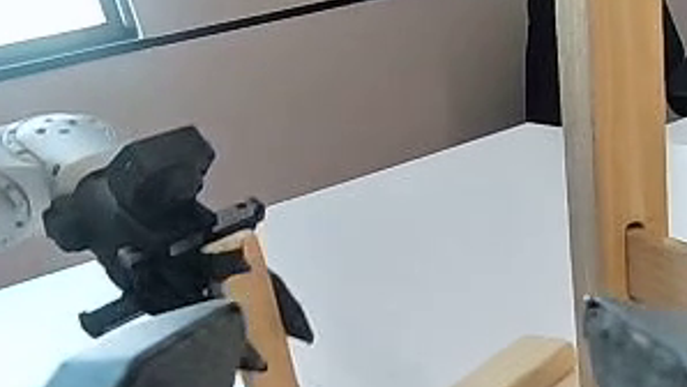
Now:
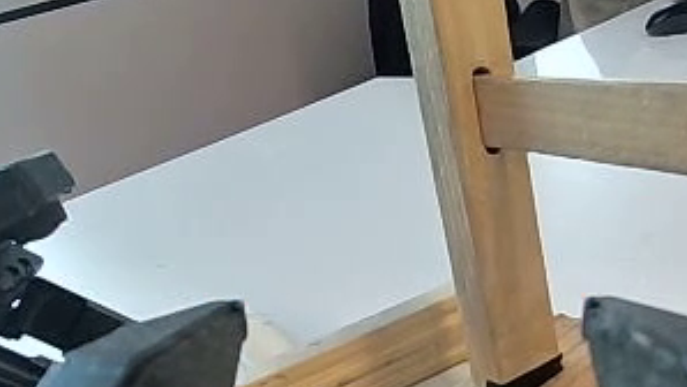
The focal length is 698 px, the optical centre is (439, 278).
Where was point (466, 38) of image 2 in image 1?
[624, 193]
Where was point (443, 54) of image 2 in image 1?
[600, 208]
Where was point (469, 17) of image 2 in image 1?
[629, 173]
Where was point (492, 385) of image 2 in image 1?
out of view
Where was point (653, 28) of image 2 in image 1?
out of view
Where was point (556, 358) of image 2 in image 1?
out of view
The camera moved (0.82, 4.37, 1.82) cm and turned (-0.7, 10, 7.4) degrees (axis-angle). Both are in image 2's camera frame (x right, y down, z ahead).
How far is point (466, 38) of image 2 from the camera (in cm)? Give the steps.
In image 1: (624, 193)
Lens distortion: small
With the camera's turn undone = (624, 193) rotated by (0.7, -10, -7.4) degrees = (486, 172)
Disparity in y = 172 - 38 = 134 px
Pixels from centre = 172 - 278 = -106 px
Depth = (focal length · move down - pixels from centre · move ahead) / disparity = (698 · 4.37 - (-106) · 1.82) / 134 = (3050.26 - (-192.92)) / 134 = 3243.18 / 134 = 24.2 cm
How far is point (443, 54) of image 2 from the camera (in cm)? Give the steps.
In image 1: (600, 208)
Lens distortion: small
With the camera's turn undone = (600, 208) rotated by (0.7, -10, -7.4) degrees = (465, 189)
Disparity in y = 189 - 54 = 135 px
Pixels from centre = 189 - 278 = -89 px
Depth = (focal length · move down - pixels from centre · move ahead) / disparity = (698 · 4.37 - (-89) · 1.82) / 135 = (3050.26 - (-161.98)) / 135 = 3212.24 / 135 = 23.8 cm
